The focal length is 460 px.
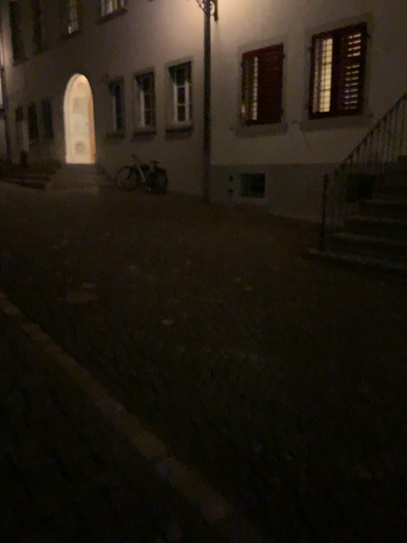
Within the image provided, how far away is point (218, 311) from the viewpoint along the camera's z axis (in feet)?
13.2

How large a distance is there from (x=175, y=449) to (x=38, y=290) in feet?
8.82

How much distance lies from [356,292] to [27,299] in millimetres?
3227

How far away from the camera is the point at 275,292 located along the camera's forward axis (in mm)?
4629

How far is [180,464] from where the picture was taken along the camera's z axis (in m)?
2.14

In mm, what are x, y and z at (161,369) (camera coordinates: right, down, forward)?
(-275, 686, 3027)

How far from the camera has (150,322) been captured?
375cm

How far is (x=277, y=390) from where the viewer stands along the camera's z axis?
9.28ft

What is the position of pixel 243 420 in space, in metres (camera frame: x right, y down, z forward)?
(0.23, 0.85, 2.52)

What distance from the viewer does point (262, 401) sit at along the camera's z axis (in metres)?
2.71

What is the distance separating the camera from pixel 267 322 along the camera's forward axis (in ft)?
12.7

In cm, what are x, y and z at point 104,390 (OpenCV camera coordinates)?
(-59, 75, 273)

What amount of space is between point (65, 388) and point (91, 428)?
0.44m

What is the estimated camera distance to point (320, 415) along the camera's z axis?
2588 millimetres

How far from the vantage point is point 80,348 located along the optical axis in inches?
128

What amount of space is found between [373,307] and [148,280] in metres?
2.26
